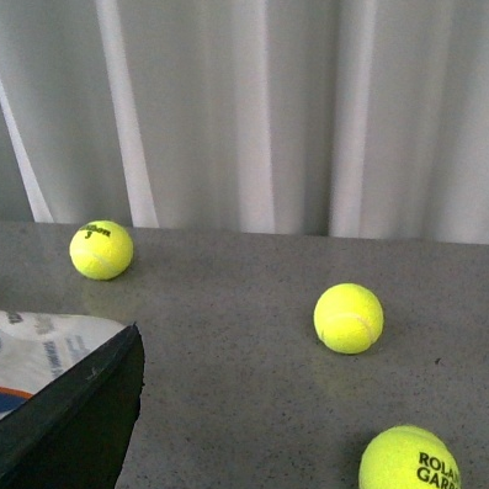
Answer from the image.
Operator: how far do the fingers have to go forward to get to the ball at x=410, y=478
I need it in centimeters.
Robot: 11.1 cm
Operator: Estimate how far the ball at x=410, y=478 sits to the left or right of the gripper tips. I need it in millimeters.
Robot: right 61 mm
